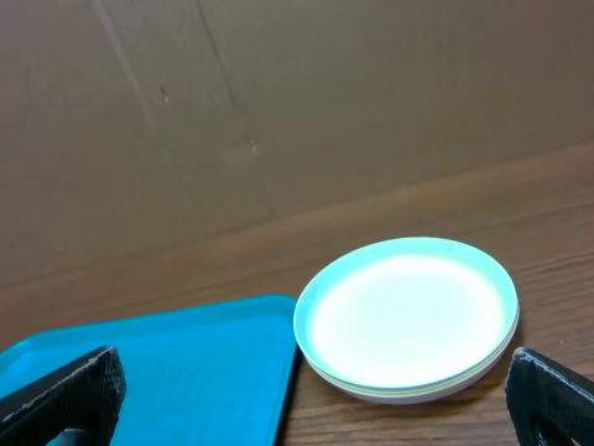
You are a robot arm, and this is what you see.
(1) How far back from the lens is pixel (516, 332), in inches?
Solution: 12.0
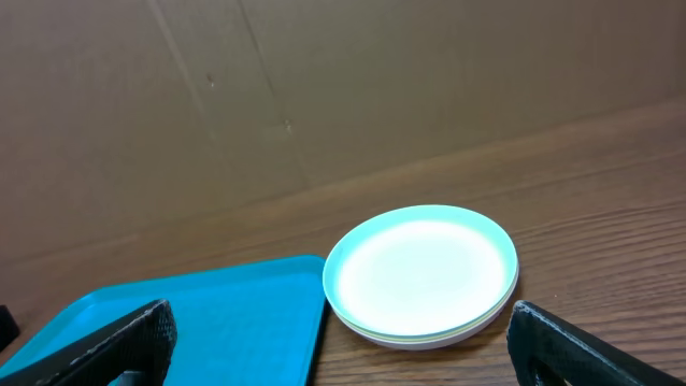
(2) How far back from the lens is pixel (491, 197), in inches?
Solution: 17.6
